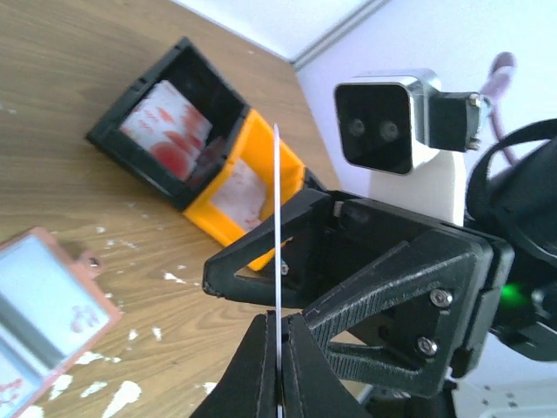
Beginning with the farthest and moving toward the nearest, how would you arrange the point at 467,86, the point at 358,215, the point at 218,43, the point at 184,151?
the point at 467,86 > the point at 218,43 > the point at 184,151 > the point at 358,215

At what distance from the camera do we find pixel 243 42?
69.7 cm

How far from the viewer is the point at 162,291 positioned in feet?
1.14

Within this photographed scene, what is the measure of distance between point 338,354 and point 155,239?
295 millimetres

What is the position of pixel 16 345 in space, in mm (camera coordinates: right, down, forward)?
(-183, 93, 237)

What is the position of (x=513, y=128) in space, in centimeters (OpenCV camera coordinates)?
(44.8, -15.9, 64.0)

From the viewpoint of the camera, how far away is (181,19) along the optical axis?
55.8 cm

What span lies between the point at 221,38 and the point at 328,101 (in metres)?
0.33

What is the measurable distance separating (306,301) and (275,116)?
55.0 cm

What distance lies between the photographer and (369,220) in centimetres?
16.4

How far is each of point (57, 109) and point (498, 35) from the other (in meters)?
0.75

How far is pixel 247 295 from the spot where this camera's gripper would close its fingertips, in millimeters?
65

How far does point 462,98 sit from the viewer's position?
13.3 centimetres

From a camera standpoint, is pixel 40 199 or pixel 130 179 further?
pixel 130 179

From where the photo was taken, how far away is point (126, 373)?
0.29 meters

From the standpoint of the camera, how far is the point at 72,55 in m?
0.37

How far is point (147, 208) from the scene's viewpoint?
0.37 meters

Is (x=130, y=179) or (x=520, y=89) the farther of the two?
(x=520, y=89)

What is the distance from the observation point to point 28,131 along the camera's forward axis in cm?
30.7

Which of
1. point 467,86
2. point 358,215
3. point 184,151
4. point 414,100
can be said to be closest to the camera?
point 414,100

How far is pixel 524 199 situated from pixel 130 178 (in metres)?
0.35

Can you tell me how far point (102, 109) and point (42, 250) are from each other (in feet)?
0.59

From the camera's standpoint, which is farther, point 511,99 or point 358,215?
point 511,99

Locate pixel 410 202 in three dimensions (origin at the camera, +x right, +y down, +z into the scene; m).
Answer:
(0.065, -0.005, 0.167)

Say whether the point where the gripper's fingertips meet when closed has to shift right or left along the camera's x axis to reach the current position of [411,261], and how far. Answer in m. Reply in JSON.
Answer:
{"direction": "right", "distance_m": 0.048}

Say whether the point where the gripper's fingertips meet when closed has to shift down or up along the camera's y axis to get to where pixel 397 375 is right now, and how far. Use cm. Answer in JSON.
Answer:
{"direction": "down", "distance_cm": 2.7}

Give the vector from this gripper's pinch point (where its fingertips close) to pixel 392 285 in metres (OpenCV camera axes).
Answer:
(0.038, -0.010, 0.019)
